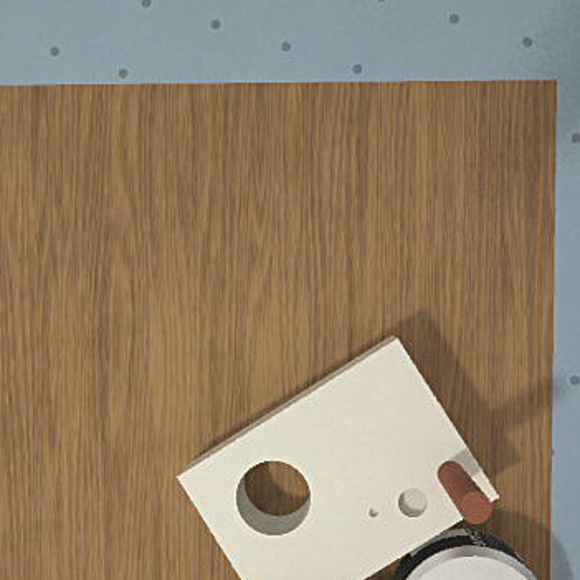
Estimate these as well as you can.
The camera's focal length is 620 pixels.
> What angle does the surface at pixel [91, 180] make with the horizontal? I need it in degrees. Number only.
0
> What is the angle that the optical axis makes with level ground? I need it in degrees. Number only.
86
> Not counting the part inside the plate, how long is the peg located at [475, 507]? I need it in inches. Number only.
2
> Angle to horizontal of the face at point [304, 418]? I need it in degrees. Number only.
0
